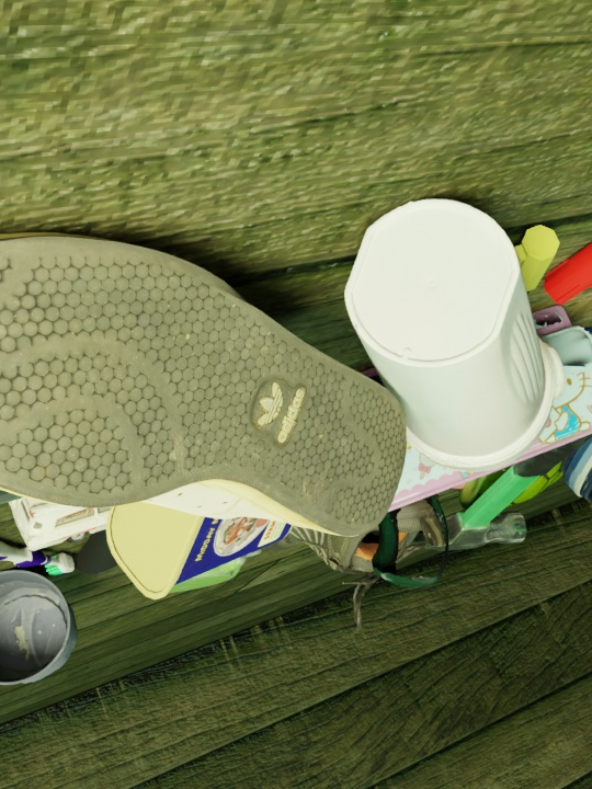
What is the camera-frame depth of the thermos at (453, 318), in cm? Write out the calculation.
Edges: (395, 208), (517, 458)
Actual size across the line of sight ~ 14.0 cm
Size in the image = sqrt((517 - 395)**2 + (458 - 208)**2) = 278 px
Focal length ~ 1010 px
Depth = focal length * actual size / size in the image = 1010 * 14.0 / 278 = 50.9 cm
